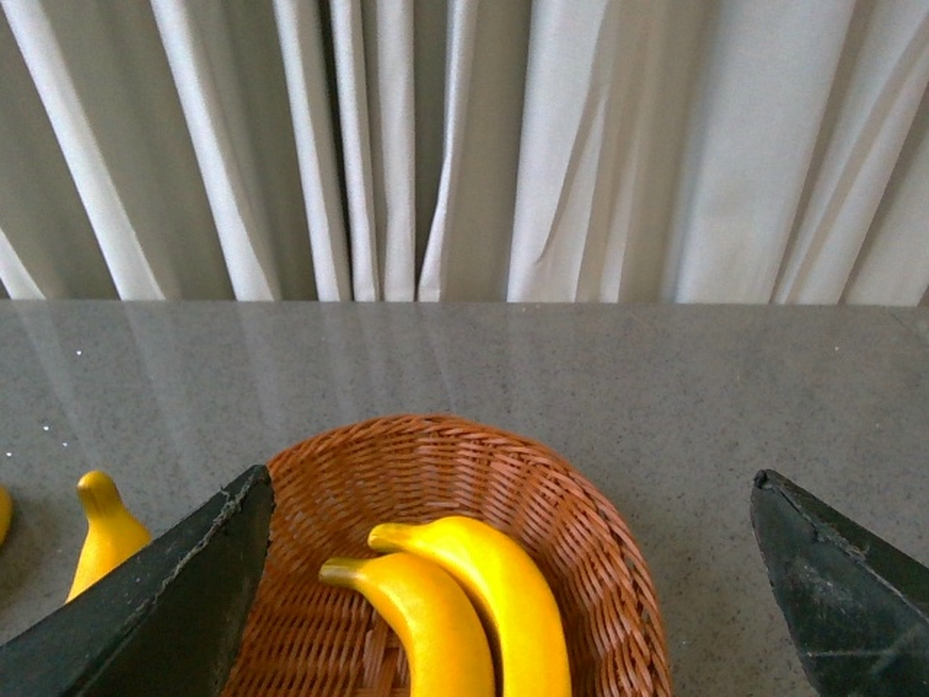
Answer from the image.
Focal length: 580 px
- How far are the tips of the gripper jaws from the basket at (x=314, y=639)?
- The fingertips are 26.4 centimeters from the basket at (x=314, y=639).
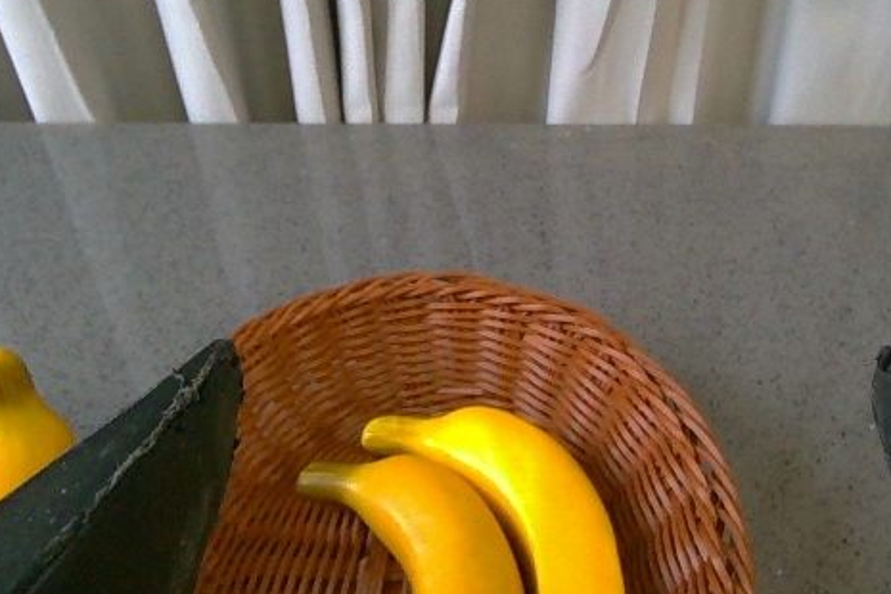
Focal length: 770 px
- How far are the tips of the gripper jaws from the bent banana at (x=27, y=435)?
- The fingertips are 28.6 centimeters from the bent banana at (x=27, y=435).
